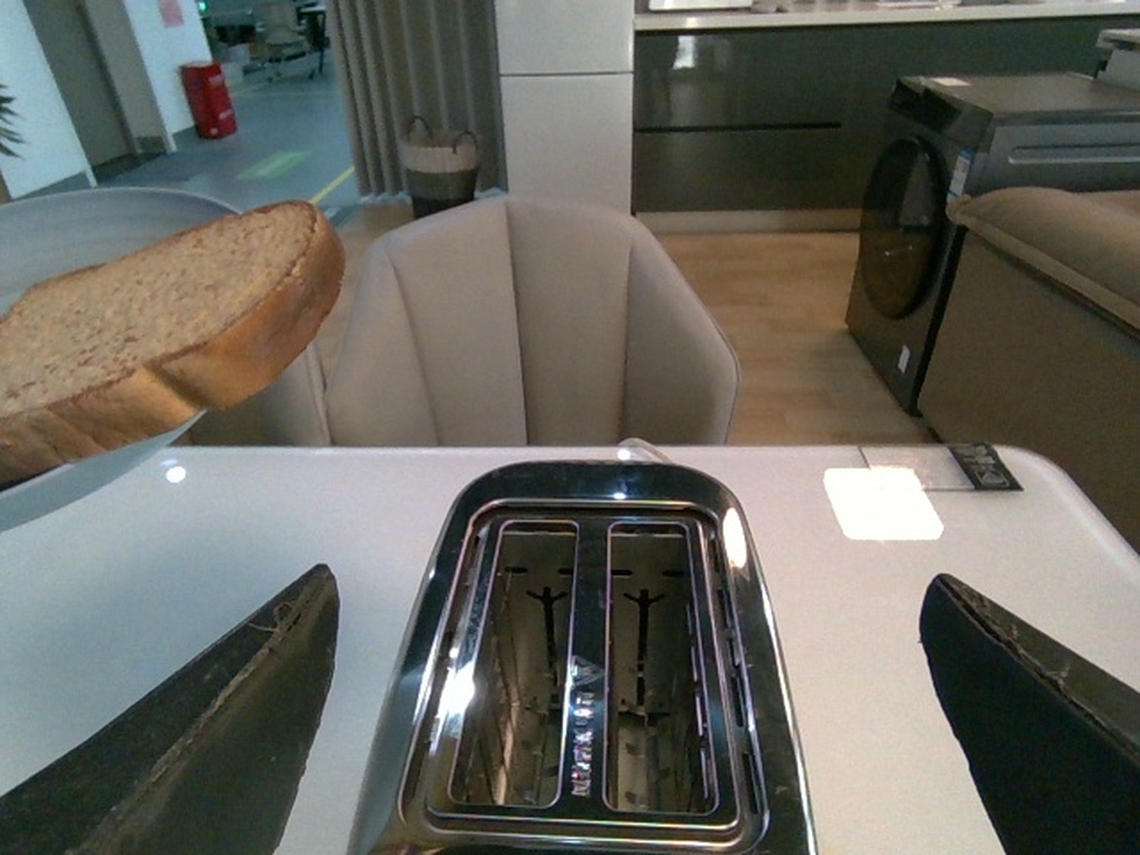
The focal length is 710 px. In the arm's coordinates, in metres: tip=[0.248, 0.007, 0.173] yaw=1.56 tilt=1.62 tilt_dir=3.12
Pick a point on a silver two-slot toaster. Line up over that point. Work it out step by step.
Silver two-slot toaster: at (597, 677)
Going straight down, the gripper lands: below the image
Offset right in the image ~ -0.002 m
Offset up in the image ~ 0.116 m
Image right, in the arm's axes = (cos(yaw), sin(yaw)) = (cos(1.56), sin(1.56)) = (0.011, 1.000)
Image up, in the arm's axes = (-sin(yaw), cos(yaw)) = (-1.000, 0.011)
Move = offset right * image right + offset up * image up = -0.002 * (0.011, 1.000) + 0.116 * (-1.000, 0.011) = (-0.116, -0.001) m
Goal = tip + move = (0.248, 0.007) + (-0.116, -0.001) = (0.132, 0.006) m
Distance to move = sqrt((-0.116)**2 + (-0.001)**2) = 0.116 m
Already lined up (within 0.02 m)? 0.116 >= 0.02, so no
